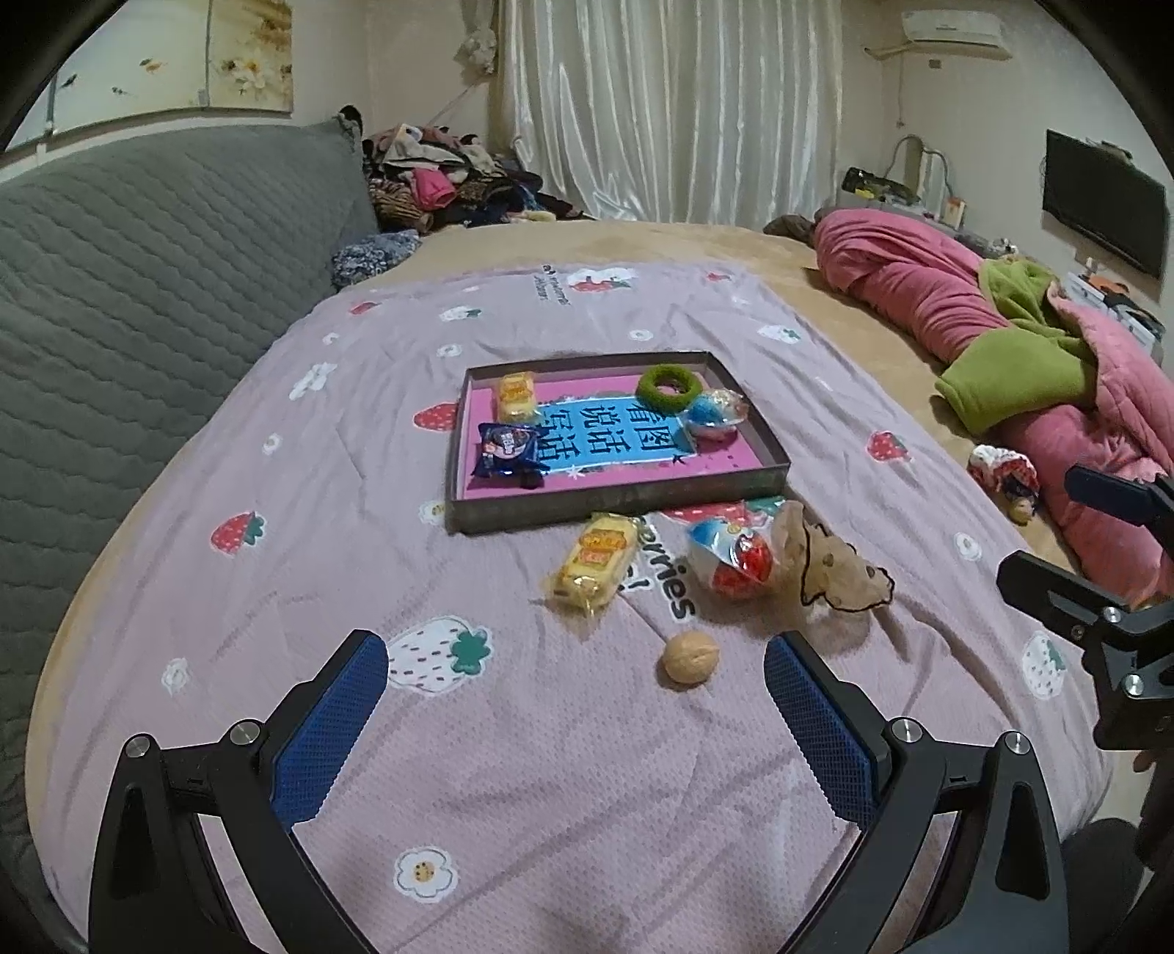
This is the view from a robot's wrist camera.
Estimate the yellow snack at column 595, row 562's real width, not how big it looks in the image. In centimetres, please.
4.2 cm
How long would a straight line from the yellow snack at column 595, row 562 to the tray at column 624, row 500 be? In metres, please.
0.081 m
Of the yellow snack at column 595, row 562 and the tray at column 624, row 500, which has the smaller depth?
the yellow snack
